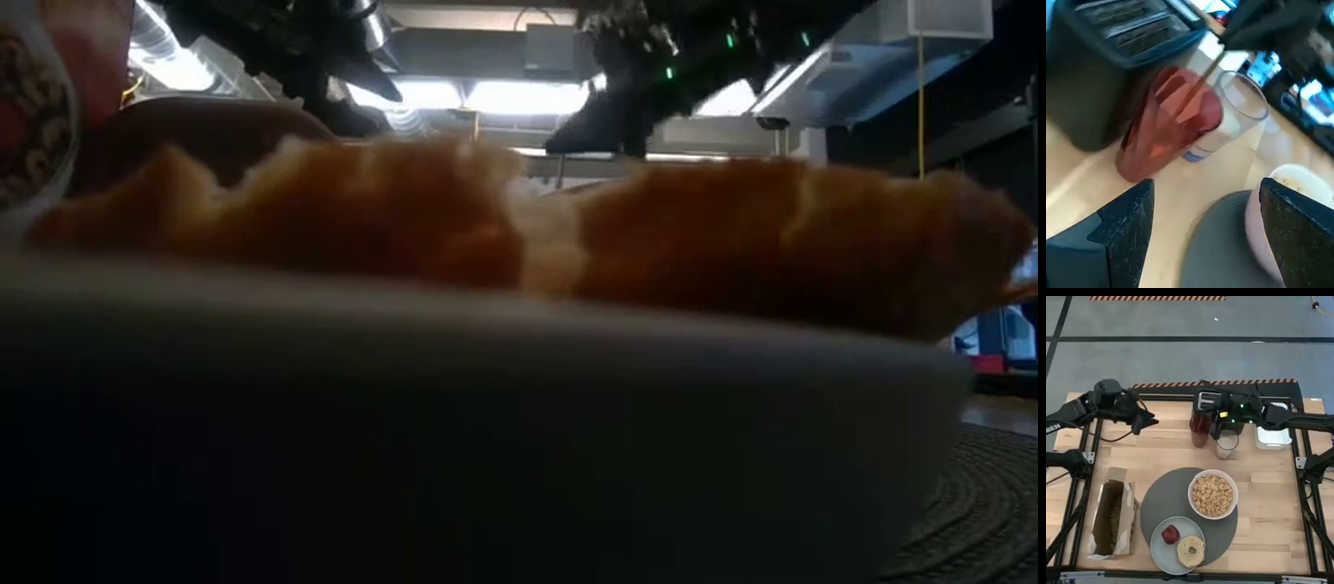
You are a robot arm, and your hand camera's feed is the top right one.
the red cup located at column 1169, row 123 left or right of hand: left
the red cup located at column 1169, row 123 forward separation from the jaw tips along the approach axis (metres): 0.170
